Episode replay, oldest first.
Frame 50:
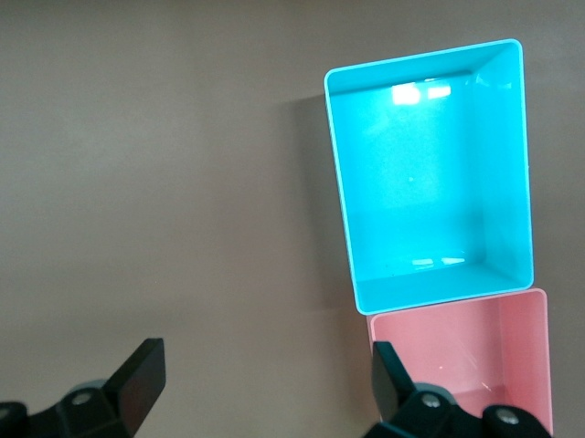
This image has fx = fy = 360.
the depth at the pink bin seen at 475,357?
Roughly 59.2 centimetres.
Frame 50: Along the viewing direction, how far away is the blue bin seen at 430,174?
Roughly 54.3 centimetres.
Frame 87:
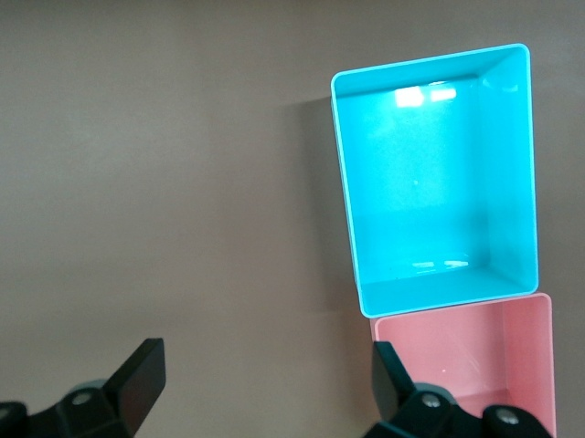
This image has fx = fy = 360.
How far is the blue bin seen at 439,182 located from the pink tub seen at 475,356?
Roughly 30.2 centimetres.
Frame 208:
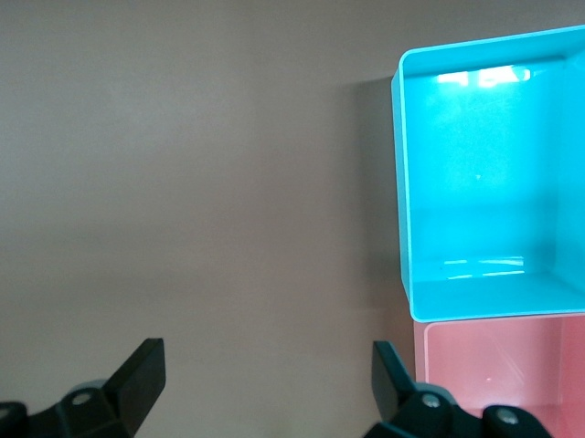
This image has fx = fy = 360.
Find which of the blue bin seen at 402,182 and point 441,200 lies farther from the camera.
Point 441,200.
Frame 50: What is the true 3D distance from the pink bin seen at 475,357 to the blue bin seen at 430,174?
Roughly 32.1 centimetres.
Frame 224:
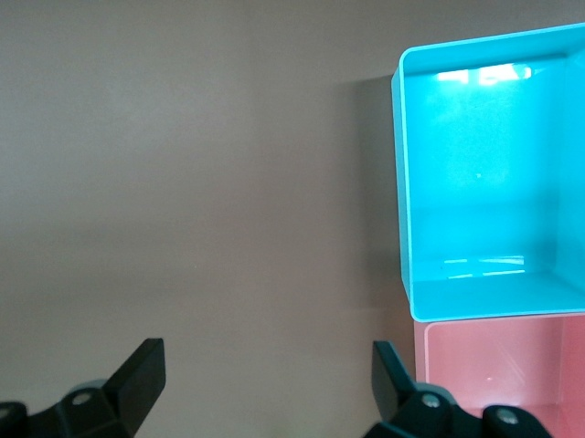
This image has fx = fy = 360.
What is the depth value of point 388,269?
Roughly 52.6 centimetres.
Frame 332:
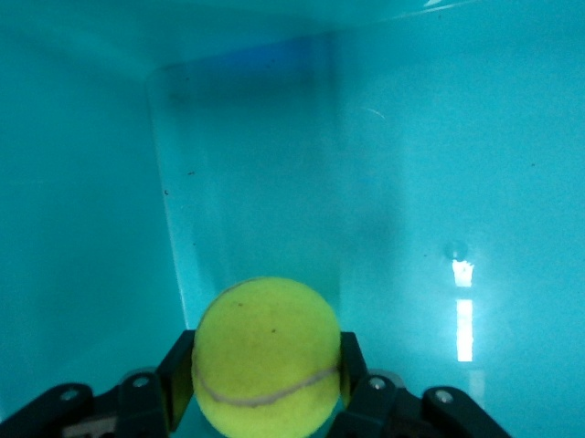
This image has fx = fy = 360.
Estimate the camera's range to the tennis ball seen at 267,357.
Roughly 12.3 centimetres.
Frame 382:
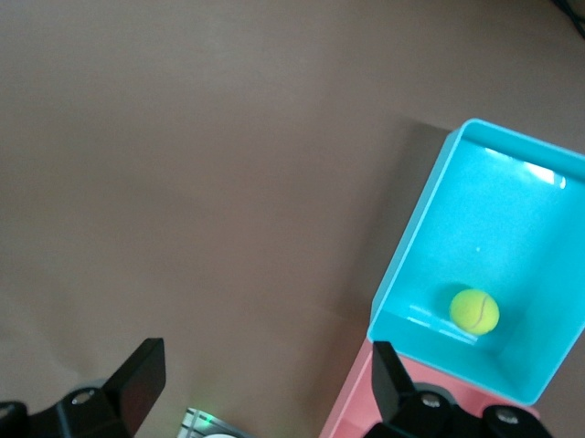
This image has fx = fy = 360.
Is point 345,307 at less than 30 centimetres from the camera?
No.
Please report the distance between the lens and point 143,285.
Roughly 64.3 centimetres.
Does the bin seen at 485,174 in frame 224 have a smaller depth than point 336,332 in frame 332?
No.
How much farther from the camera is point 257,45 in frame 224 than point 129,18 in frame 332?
33.0 centimetres.
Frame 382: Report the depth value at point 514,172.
Roughly 50.7 centimetres.
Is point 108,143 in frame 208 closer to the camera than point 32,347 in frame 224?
Yes.
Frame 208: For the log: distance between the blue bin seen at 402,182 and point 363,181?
Roughly 7.8 centimetres.
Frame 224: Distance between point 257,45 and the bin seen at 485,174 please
Roughly 35.8 centimetres.
